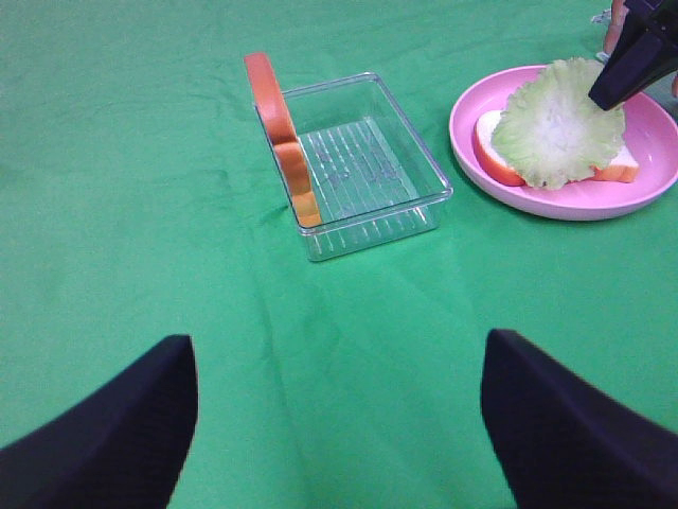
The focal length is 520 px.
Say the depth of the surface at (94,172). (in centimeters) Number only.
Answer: 54
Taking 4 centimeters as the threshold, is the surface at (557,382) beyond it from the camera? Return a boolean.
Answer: true
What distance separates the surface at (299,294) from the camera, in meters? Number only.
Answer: 0.43
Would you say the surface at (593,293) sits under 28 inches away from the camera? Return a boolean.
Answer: true
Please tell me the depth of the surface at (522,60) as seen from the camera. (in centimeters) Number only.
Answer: 63
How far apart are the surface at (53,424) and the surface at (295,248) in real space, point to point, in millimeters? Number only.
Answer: 378
